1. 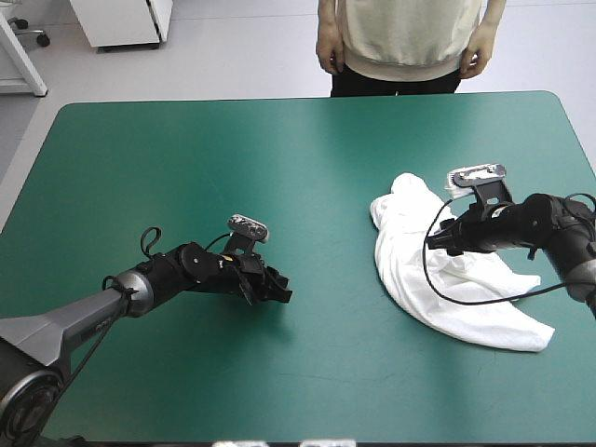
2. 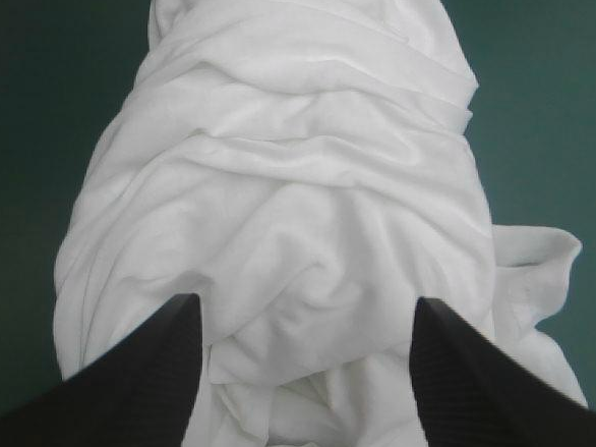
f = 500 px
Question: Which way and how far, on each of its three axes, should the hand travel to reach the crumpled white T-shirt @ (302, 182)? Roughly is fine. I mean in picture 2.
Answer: Left by 0 cm; up by 1 cm; forward by 9 cm.

